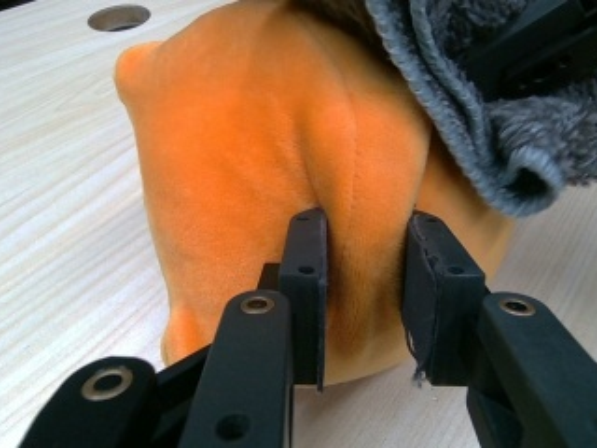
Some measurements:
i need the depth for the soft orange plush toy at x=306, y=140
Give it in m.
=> Estimated at 0.095 m.
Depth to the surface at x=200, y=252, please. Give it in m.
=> I'd say 0.107 m.
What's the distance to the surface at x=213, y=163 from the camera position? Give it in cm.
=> Its depth is about 10.8 cm.
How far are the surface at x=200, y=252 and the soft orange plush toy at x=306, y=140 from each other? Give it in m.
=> approx 0.040 m
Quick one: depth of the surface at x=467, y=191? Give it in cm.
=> 10.5 cm, roughly.
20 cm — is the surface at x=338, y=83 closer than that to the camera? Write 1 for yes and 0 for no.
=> 1
